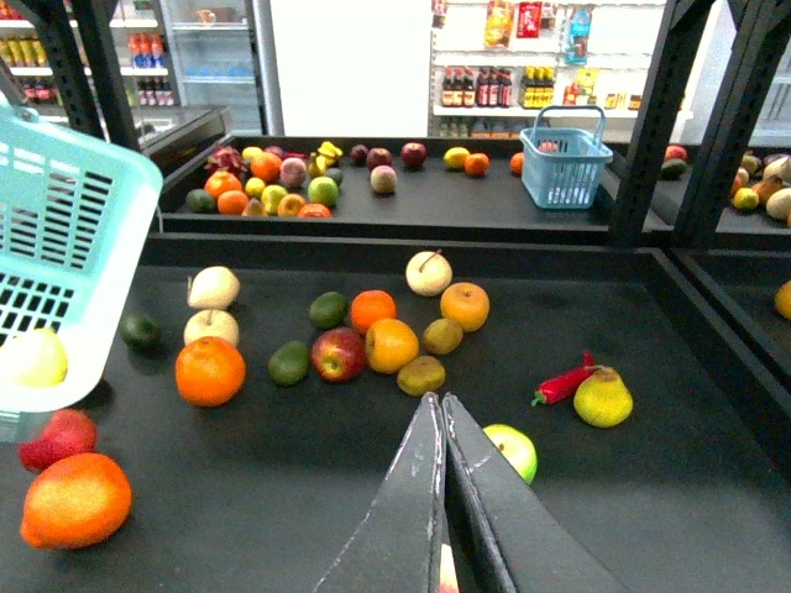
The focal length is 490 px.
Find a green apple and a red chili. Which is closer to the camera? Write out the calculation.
Green apple: at (514, 445), depth: about 56.4 cm
Red chili: at (559, 388), depth: about 70.7 cm
Depths: 56.4 < 70.7
Closer to the camera: green apple
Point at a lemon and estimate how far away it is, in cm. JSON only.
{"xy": [33, 361], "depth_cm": 41.3}
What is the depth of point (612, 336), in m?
0.856
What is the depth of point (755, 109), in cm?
87.3
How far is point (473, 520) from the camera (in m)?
0.072
